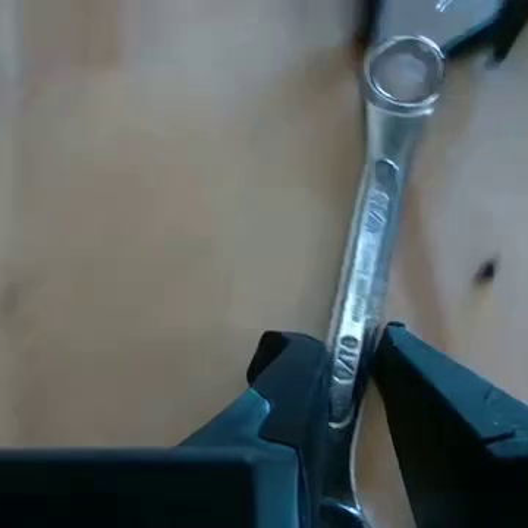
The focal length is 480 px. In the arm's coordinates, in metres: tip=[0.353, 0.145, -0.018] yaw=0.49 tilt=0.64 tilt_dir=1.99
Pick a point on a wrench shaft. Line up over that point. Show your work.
Wrench shaft: at (367, 236)
Spot straight below the gripper: (359, 348)
Offset right in the image ~ 0.002 m
Offset up in the image ~ 0.024 m
Image right, in the arm's axes = (cos(yaw), sin(yaw)) = (cos(0.49), sin(0.49)) = (0.882, 0.471)
Image up, in the arm's axes = (-sin(yaw), cos(yaw)) = (-0.471, 0.882)
Move = offset right * image right + offset up * image up = 0.002 * (0.882, 0.471) + 0.024 * (-0.471, 0.882) = (-0.010, 0.022) m
Target = tip + move = (0.353, 0.145) + (-0.010, 0.022) = (0.343, 0.167) m
Distance to move = sqrt((-0.010)**2 + 0.022**2) = 0.024 m
Lined up before moving (within 0.02 m)? 0.024 >= 0.02, so no
